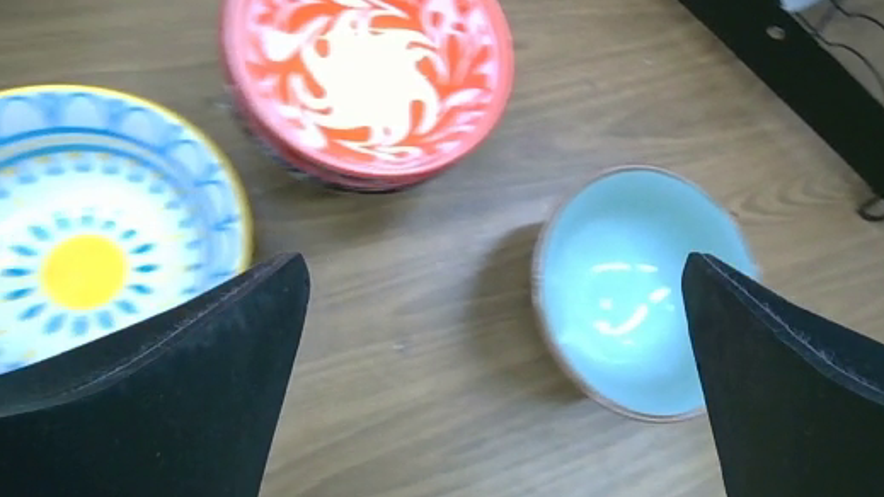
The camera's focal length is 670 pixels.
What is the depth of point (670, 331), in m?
0.34
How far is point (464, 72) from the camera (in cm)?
31.0
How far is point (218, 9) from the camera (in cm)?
34.5
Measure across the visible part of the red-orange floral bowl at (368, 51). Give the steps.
Actual size ≈ 11.5 cm
Edges: (223, 53), (511, 53)
Apparent size = 511 - 223 = 288 px
